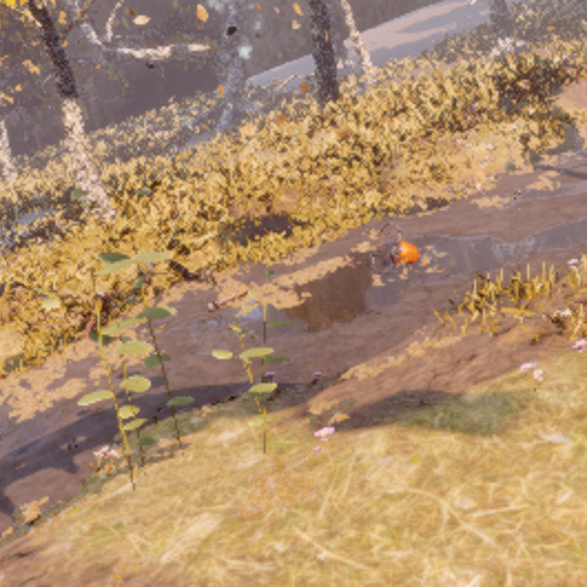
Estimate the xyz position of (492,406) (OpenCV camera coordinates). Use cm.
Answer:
(192, 101, 718)

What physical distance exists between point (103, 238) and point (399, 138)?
10298 mm

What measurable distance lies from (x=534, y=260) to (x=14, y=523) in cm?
863

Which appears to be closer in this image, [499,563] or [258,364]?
[499,563]

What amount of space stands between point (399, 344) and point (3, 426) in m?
6.16

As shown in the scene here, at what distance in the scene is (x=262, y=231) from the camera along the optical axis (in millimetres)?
18709

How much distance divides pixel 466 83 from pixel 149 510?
22372mm

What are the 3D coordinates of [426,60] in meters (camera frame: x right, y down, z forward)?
(11.31, -19.81, 57.50)

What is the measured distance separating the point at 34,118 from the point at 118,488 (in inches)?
2904

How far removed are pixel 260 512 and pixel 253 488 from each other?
1.72 ft

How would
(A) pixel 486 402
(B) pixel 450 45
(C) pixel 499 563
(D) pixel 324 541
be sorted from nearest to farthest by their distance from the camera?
(C) pixel 499 563
(D) pixel 324 541
(A) pixel 486 402
(B) pixel 450 45

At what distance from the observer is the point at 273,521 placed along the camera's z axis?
20.8 feet

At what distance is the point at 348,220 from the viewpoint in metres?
17.5

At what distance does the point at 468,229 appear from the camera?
1504 centimetres

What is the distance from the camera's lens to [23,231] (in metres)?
29.3

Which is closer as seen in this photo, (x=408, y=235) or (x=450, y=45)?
(x=408, y=235)

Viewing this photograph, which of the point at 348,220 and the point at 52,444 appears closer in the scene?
the point at 52,444

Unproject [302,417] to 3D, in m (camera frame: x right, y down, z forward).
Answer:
(0.10, 1.36, 8.79)

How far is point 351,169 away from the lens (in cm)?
2169

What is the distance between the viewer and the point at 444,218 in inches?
648

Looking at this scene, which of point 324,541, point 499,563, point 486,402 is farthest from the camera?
point 486,402

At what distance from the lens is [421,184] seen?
20287 mm

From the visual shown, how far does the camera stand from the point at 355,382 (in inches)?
369
